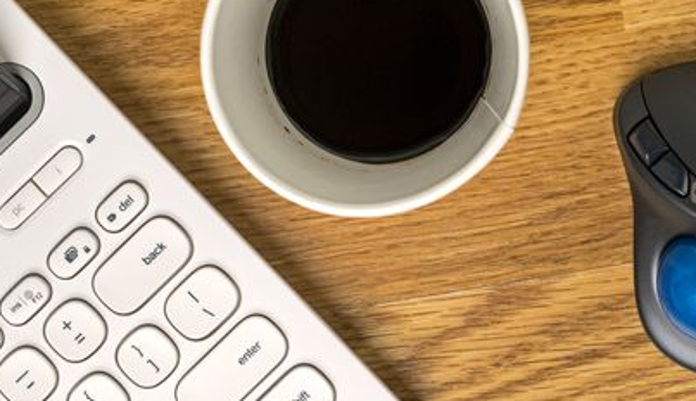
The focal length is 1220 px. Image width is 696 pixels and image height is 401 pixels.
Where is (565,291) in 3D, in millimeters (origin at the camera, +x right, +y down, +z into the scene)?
(89, 37, 492)

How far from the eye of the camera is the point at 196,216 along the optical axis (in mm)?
474

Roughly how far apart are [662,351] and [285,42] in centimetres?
19

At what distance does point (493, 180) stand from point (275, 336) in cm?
11

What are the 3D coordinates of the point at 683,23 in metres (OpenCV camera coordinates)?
(0.13, -0.07, 0.49)

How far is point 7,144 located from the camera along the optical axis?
1.57ft

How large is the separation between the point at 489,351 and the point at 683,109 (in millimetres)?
124

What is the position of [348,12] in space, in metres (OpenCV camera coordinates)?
(0.00, -0.07, 0.48)

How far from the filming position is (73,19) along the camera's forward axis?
1.66ft

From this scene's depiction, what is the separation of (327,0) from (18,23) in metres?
0.12

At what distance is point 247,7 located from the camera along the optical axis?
46cm

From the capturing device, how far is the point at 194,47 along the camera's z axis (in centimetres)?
50

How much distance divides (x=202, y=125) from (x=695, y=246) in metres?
0.20

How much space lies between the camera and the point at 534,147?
490 millimetres

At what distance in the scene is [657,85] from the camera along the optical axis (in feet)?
1.51

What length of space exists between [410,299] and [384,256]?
0.02 m

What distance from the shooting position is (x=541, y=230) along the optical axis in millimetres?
492

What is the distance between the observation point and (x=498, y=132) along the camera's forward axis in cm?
41
